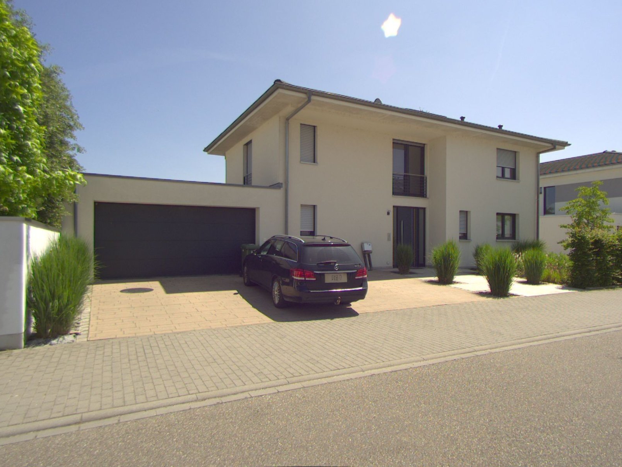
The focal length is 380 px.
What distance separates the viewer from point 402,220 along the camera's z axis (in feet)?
54.1

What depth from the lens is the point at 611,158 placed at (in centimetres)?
2539

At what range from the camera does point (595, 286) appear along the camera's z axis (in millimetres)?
12257

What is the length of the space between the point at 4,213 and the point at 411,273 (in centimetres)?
1164

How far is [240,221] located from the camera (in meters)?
13.3

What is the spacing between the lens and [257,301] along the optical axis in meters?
8.88

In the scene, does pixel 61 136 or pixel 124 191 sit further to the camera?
pixel 124 191

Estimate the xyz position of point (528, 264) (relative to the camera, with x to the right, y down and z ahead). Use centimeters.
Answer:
(749, 102, 1314)

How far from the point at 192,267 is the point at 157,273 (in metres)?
1.09

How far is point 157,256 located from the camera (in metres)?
12.1

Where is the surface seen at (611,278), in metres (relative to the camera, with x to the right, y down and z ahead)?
(10.45, 1.49, 13.27)

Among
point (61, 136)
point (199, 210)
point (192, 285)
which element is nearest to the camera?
point (61, 136)

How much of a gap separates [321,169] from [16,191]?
1012 centimetres

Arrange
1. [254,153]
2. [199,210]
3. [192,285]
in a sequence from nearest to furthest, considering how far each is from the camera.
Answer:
[192,285] → [199,210] → [254,153]

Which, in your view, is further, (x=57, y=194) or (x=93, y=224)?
(x=93, y=224)

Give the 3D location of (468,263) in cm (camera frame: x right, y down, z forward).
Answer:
(689, 125, 1670)

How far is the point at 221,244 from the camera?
42.9 feet

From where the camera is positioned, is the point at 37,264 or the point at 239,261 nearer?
the point at 37,264

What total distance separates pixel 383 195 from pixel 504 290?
634cm

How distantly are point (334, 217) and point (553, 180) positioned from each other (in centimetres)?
2260

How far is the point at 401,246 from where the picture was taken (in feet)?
46.8

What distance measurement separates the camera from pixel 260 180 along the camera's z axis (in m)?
14.9

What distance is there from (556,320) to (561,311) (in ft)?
4.00
